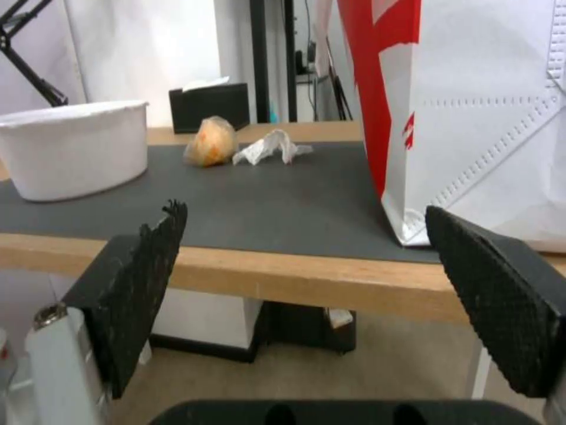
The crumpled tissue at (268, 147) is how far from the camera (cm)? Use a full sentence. The camera is separated from the crumpled tissue at (268, 147) by 52.0 cm.
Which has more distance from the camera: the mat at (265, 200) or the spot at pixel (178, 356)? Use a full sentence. Out of the spot at pixel (178, 356) and the mat at (265, 200), the one further from the camera is the spot at pixel (178, 356).
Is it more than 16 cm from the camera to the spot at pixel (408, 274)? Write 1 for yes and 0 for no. 1
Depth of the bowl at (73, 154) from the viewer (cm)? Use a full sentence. The z-distance from the camera to the bowl at (73, 154) is 40.5 cm.
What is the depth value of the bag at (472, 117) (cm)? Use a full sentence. Relative to the camera, the bag at (472, 117) sits at a depth of 22.1 cm.
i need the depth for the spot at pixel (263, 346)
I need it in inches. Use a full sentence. The distance from the camera to the spot at pixel (263, 346) is 49.3 in.
